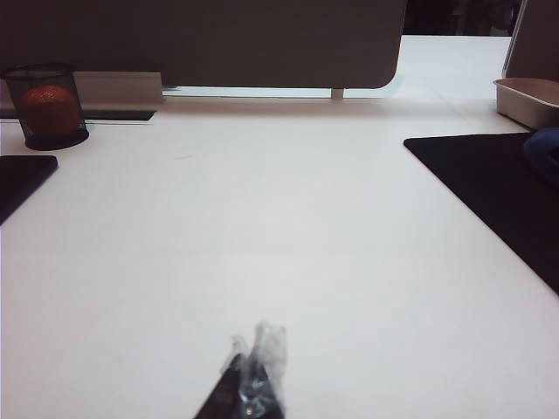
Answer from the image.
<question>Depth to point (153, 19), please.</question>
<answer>Depth: 67.4 centimetres.</answer>
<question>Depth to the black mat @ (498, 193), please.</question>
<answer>Depth: 44.8 centimetres.</answer>
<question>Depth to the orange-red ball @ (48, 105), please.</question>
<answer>Depth: 52.4 centimetres.</answer>
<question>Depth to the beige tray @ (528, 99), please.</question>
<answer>Depth: 60.7 centimetres.</answer>
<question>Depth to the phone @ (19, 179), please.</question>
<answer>Depth: 45.1 centimetres.</answer>
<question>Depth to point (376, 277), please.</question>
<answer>Depth: 33.1 centimetres.</answer>
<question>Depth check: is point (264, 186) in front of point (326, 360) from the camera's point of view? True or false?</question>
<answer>false</answer>
